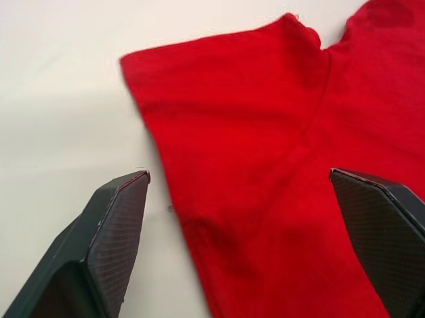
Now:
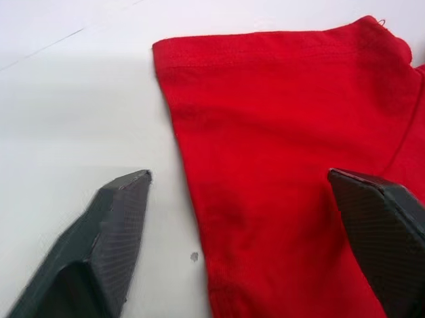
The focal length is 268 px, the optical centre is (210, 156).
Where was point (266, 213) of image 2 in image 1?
[225, 181]
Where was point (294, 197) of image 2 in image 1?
[246, 167]
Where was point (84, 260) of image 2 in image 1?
on the gripper
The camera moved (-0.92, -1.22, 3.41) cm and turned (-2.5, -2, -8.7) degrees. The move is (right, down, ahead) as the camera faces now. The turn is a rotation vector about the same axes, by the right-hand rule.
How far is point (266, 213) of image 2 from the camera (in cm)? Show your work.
In image 1: (225, 181)
Lens distortion: small
Without the rotation = (225, 181) rotated by (2.5, 2, 8.7) degrees = (231, 172)
Parallax in y = 172 - 213 = -41 px
Pixels from centre = 172 - 156 = 16 px
Depth = (focal length * move down - pixels from centre * move ahead) / parallax = (268 * (-1.22) - 16 * 3.41) / (-41) = (-326.96 - 54.56) / (-41) = -381.52 / (-41) = 9.3 cm
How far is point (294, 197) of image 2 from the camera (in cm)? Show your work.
In image 1: (246, 167)
Lens distortion: small
Without the rotation = (246, 167) rotated by (2.5, 2, 8.7) degrees = (254, 161)
Parallax in x = 254 - 294 = -40 px
Pixels from centre = 254 - 210 = 44 px
Depth = (focal length * move right - pixels from centre * move ahead) / parallax = (268 * (-0.92) - 44 * 3.41) / (-40) = (-246.56 - 150.04) / (-40) = -396.6 / (-40) = 9.9 cm
